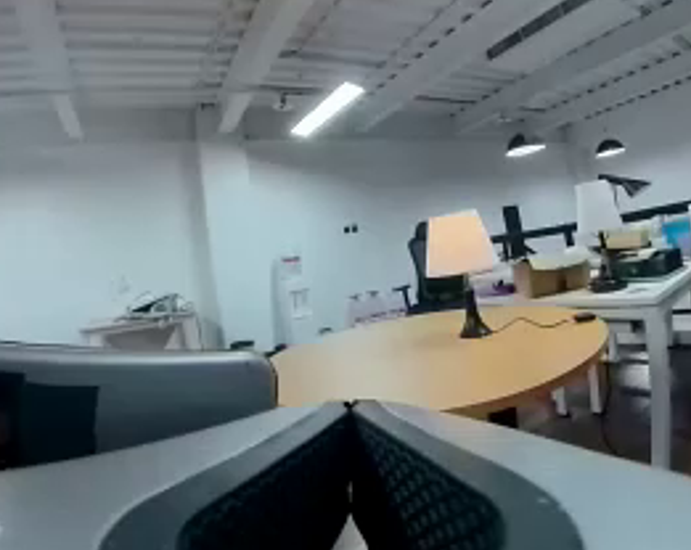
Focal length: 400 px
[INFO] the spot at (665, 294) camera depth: 103.7 cm
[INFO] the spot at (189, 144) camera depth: 424.8 cm
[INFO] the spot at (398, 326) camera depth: 152.2 cm
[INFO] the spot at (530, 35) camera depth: 297.2 cm
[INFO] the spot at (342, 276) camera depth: 512.0 cm
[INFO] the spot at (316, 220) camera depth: 495.2 cm
